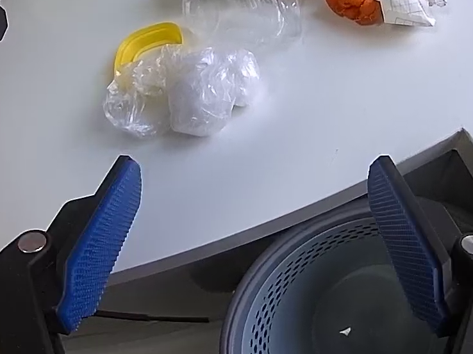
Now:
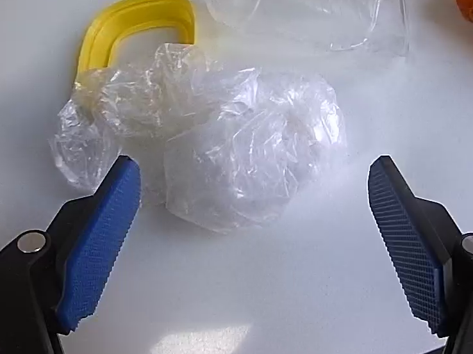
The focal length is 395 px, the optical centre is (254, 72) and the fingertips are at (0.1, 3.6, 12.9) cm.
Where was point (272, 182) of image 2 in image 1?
[221, 96]
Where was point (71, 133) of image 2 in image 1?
[114, 98]
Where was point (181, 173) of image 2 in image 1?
[177, 101]
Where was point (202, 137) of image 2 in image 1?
[187, 80]
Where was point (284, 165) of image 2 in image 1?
[228, 88]
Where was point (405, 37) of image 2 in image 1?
[301, 30]
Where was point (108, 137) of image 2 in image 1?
[136, 99]
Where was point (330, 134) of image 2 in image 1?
[249, 71]
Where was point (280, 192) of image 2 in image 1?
[226, 102]
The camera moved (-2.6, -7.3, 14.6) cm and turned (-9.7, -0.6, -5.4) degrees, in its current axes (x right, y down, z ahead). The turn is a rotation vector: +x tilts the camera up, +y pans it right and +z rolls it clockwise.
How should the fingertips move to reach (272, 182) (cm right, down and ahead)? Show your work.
Same point in image 1: (221, 96)
Lens distortion: small
Corrected for the turn = (221, 96) rotated by (9.7, 0.6, 5.4) degrees = (226, 26)
Shift in y = 26 − 182 = -156 px
Pixels from centre = 26 − 72 = -46 px
Depth = (focal length × move down − pixels from centre × move ahead) / shift = (395 × (-7.3) − (-46) × 14.6) / (-156) = (-2883.5 − (-671.6)) / (-156) = -2211.9 / (-156) = 14.2 cm
Right of the camera ≈ 0.6 cm
Down from the camera ≈ 4.1 cm
Offset = (right, down, depth) − fingertips = (0.6, 4.1, 14.2) − (0.1, 3.6, 12.9) = (0.5, 0.5, 1.3) cm
Is that point where the fingertips would close? maybe
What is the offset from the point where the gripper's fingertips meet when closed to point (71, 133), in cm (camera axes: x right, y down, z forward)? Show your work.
Same point in image 1: (114, 98)
Lens distortion: large, but it mostly cancels out here
Corrected for the turn = (114, 98) rotated by (9.7, 0.6, 5.4) degrees = (119, 18)
Shift in y = 18 − 133 = -115 px
Pixels from centre = 18 − 72 = -54 px
Depth = (focal length × move down − pixels from centre × move ahead) / shift = (395 × (-7.3) − (-54) × 14.6) / (-115) = (-2883.5 − (-788.4)) / (-115) = -2095.1 / (-115) = 18.2 cm
Right of the camera ≈ -9.2 cm
Down from the camera ≈ 3.1 cm
Offset = (right, down, depth) − fingertips = (-9.2, 3.1, 18.2) − (0.1, 3.6, 12.9) = (-9.3, -0.5, 5.3) cm
Is that point where the fingertips would close? no
